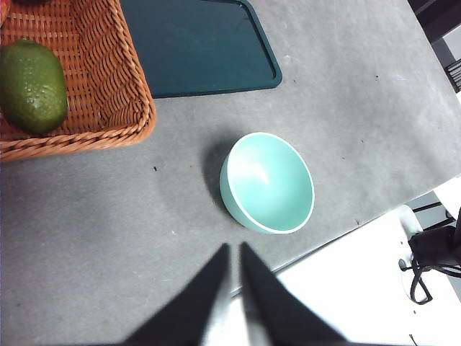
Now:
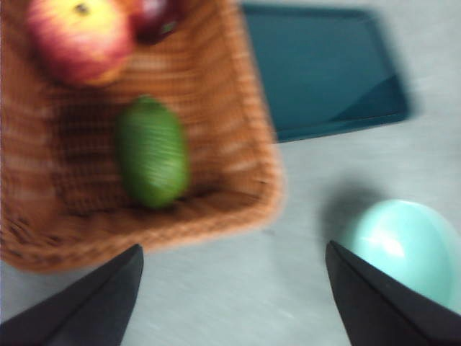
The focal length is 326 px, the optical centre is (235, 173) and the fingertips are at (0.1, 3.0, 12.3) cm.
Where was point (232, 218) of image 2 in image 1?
[113, 134]
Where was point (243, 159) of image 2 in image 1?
[121, 96]
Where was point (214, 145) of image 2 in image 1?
[95, 91]
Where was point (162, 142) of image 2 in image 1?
[41, 69]
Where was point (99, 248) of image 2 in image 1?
out of view
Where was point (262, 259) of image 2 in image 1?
[149, 189]
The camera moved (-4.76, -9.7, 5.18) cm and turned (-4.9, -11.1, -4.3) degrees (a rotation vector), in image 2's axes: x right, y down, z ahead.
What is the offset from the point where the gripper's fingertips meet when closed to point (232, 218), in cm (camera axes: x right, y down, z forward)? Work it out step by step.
In image 1: (113, 134)
Lens distortion: small
Without the rotation = (113, 134) rotated by (4.9, 11.1, 4.3) degrees = (184, 102)
Disparity in y = 102 − 218 = -116 px
Pixels from centre = 102 − 173 = -71 px
Depth = (focal length × move down − pixels from centre × move ahead) / disparity = (326 × (-9.7) − (-71) × 5.18) / (-116) = (-3162.2 − (-367.78)) / (-116) = -2794.42 / (-116) = 24.1 cm
Right of the camera = (x − centre x) × depth / focal length = (232 − 235) × 24.1 / 326 = -0.2 cm
Down from the camera = (y − centre y) × depth / focal length = (218 − 173) × 24.1 / 326 = 3.3 cm
Offset = (right, down, depth) − fingertips = (-0.2, 3.3, 24.1) − (0.1, 3.0, 12.3) = (-0.3, 0.3, 11.8) cm
Between the fingers? no
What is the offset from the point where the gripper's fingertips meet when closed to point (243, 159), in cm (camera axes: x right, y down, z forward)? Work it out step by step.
In image 1: (121, 96)
Lens distortion: small
Without the rotation = (121, 96) rotated by (4.9, 11.1, 4.3) degrees = (193, 64)
Disparity in y = 64 − 159 = -95 px
Pixels from centre = 64 − 173 = -109 px
Depth = (focal length × move down − pixels from centre × move ahead) / disparity = (326 × (-9.7) − (-109) × 5.18) / (-95) = (-3162.2 − (-564.62)) / (-95) = -2597.58 / (-95) = 27.3 cm
Right of the camera = (x − centre x) × depth / focal length = (243 − 235) × 27.3 / 326 = 0.7 cm
Down from the camera = (y − centre y) × depth / focal length = (159 − 173) × 27.3 / 326 = -1.2 cm
Offset = (right, down, depth) − fingertips = (0.7, -1.2, 27.3) − (0.1, 3.0, 12.3) = (0.6, -4.2, 15.0) cm
Between the fingers? no
